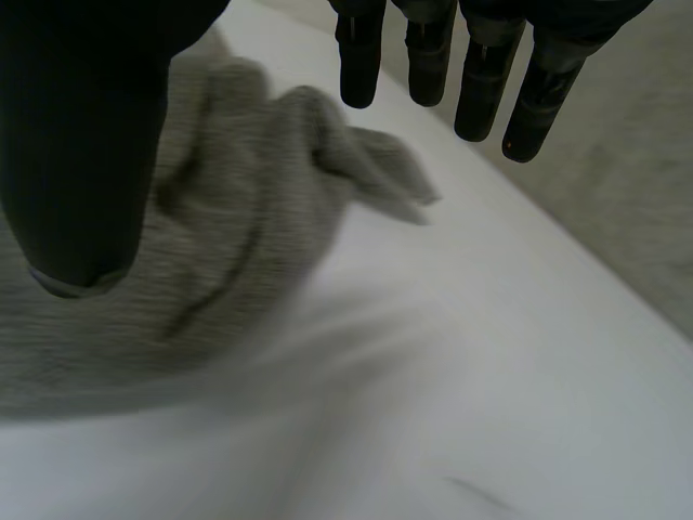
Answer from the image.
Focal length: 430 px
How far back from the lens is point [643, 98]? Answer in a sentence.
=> It's 22.4 in away.
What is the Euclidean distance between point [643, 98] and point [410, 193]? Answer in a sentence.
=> That's roughly 15.8 in.
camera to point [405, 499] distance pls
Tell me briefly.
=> About 8.1 in.
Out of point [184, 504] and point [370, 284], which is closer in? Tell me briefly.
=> Point [184, 504], it seems.
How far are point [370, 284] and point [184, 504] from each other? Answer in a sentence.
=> The distance is about 7.4 in.
